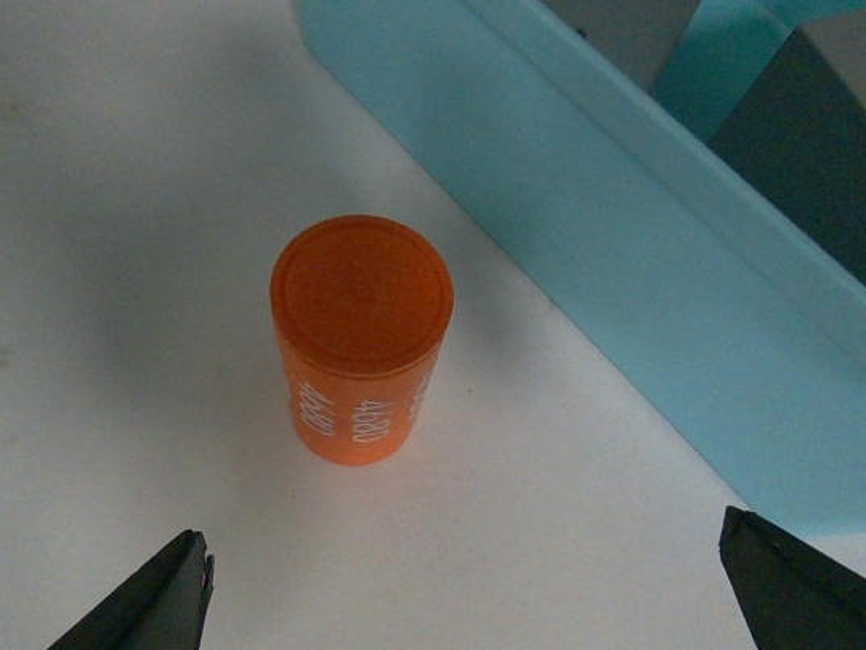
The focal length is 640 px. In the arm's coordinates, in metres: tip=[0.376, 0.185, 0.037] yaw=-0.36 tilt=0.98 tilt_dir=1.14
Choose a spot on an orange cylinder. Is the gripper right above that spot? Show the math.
Orange cylinder: pixel (360, 292)
Going straight down, the gripper lands at: (370, 621)
Gap right in the image ≈ -0.012 m
Gap up in the image ≈ 0.068 m
Image right, in the arm's axes = (cos(yaw), sin(yaw)) = (cos(-0.36), sin(-0.36)) = (0.936, -0.352)
Image up, in the arm's axes = (-sin(yaw), cos(yaw)) = (0.352, 0.936)
Move = gap right × image right + gap up × image up = -0.012 × (0.936, -0.352) + 0.068 × (0.352, 0.936) = (0.013, 0.068) m
Goal = tip + move = (0.376, 0.185) + (0.013, 0.068) = (0.389, 0.253) m
Distance to move = √(0.013² + 0.068²) = 0.069 m
Lined up (within 0.02 m)? 0.069 ≥ 0.02, so no
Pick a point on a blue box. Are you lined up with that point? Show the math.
Blue box: pixel (759, 345)
Going straight down, the gripper lands at: (370, 621)
Gap right in the image ≈ 0.102 m
Gap up in the image ≈ 0.067 m
Image right, in the arm's axes = (cos(yaw), sin(yaw)) = (cos(-0.36), sin(-0.36)) = (0.936, -0.352)
Image up, in the arm's axes = (-sin(yaw), cos(yaw)) = (0.352, 0.936)
Move = gap right × image right + gap up × image up = 0.102 × (0.936, -0.352) + 0.067 × (0.352, 0.936) = (0.119, 0.027) m
Goal = tip + move = (0.376, 0.185) + (0.119, 0.027) = (0.495, 0.212) m
Distance to move = √(0.119² + 0.027²) = 0.122 m
Lined up (within 0.02 m)? 0.122 ≥ 0.02, so no
